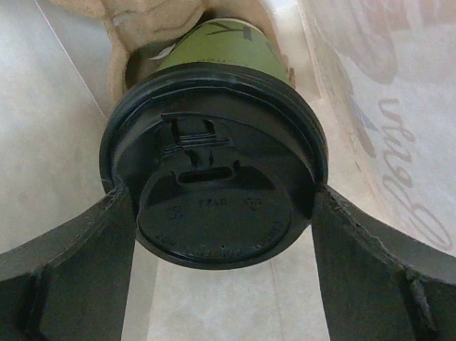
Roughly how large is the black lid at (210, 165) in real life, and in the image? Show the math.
Actual span ≈ 8.1 cm
Opposite edges: (100, 165), (326, 165)
Apparent span = 326 - 100 = 226 px
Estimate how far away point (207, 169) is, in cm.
13.6
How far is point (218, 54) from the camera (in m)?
0.150
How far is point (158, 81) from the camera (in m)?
0.132
